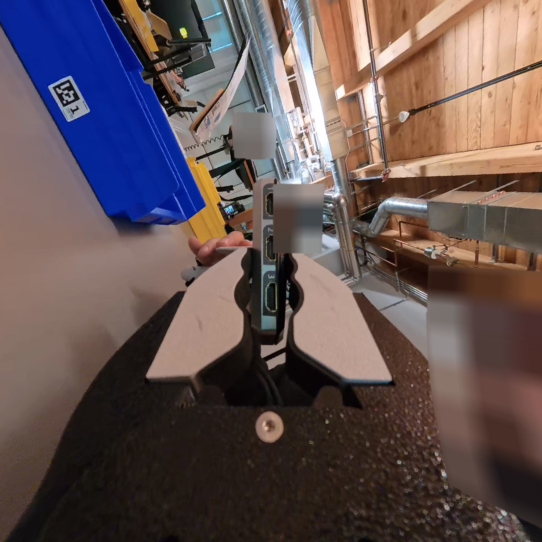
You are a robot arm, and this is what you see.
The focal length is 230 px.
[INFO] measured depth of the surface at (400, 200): 270 cm
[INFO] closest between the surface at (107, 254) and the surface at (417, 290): the surface at (107, 254)
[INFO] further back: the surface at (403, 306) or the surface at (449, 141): the surface at (403, 306)
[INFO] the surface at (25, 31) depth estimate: 25 cm
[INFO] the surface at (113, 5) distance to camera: 233 cm
